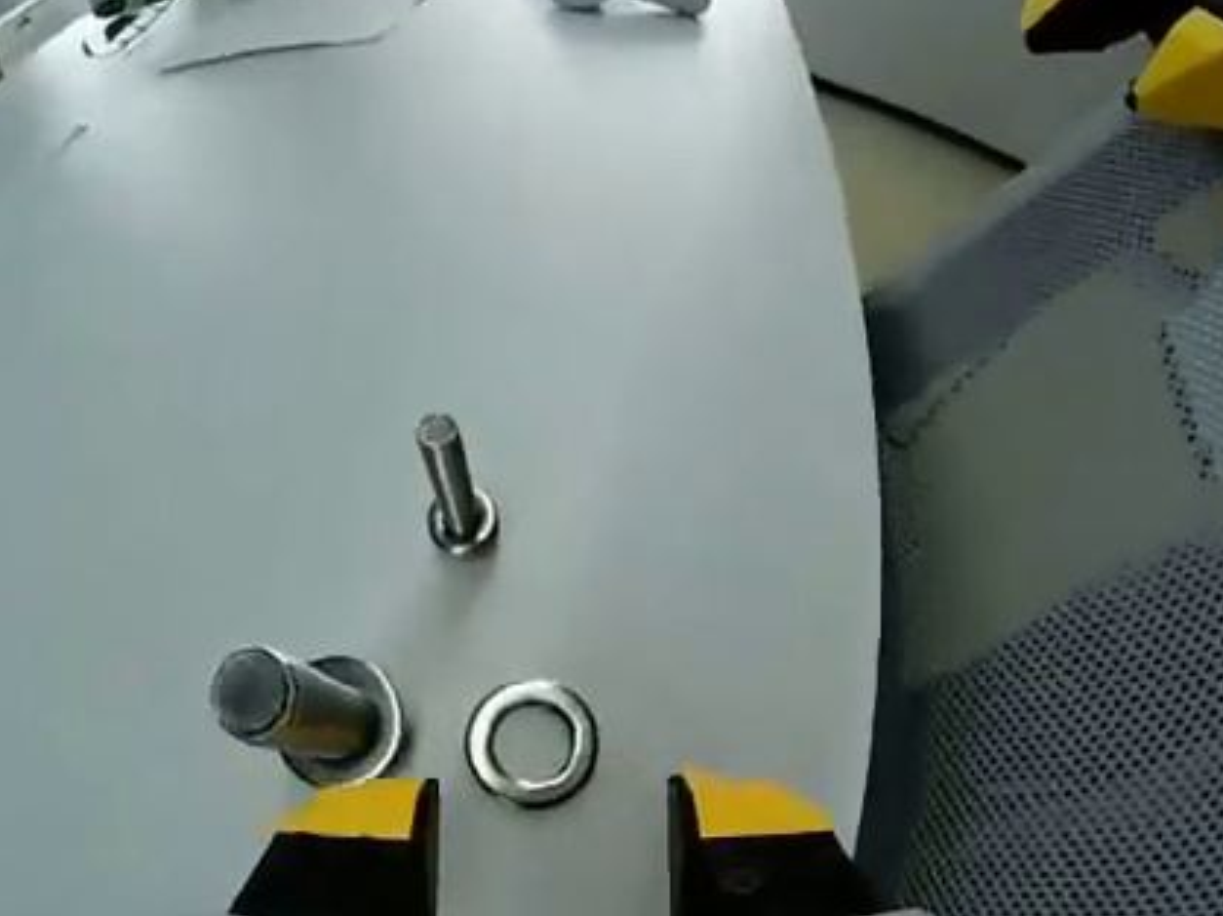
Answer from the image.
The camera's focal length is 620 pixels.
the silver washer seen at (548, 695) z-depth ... 0.166m
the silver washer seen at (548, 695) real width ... 0.035m
